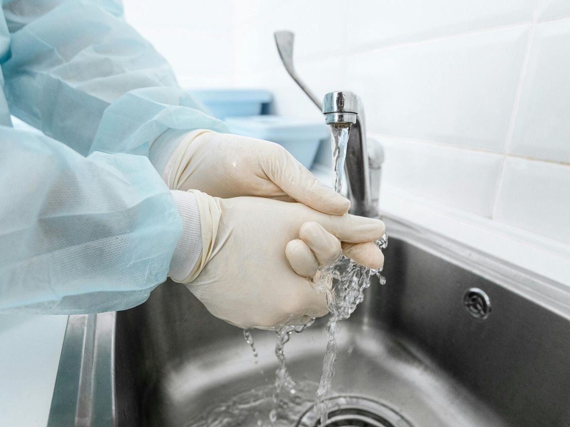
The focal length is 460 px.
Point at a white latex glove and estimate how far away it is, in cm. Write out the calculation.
Location: (269, 258)
Endpoints: (181, 281), (383, 231)
Span in pixels = √((383 − 181)² + (281 − 231)²) = 208 px
Physical span ≈ 15.6 cm
Distance from the camera = focal length × physical span ÷ span in pixels = 460 × 15.6 ÷ 208 = 34.5 cm
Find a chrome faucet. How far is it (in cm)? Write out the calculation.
Location: (356, 141)
Endpoints: (288, 30), (378, 216)
Span in pixels = √((378 − 288)² + (216 − 30)²) = 207 px
Physical span ≈ 19.8 cm
Distance from the camera = focal length × physical span ÷ span in pixels = 460 × 19.8 ÷ 207 = 44.0 cm
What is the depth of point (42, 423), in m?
0.285
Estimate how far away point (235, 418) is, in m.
0.475
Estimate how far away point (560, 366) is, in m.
0.394
